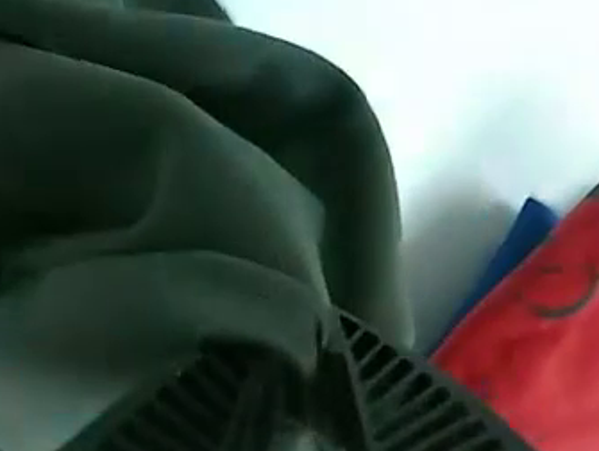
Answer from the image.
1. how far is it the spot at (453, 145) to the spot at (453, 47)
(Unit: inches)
1.5 in.
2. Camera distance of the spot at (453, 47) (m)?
0.297 m.
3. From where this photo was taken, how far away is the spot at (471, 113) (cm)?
29.7 cm.
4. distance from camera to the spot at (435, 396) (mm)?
109 mm.
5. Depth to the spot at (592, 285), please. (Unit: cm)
22.9 cm.
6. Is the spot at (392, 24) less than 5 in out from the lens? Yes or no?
No.
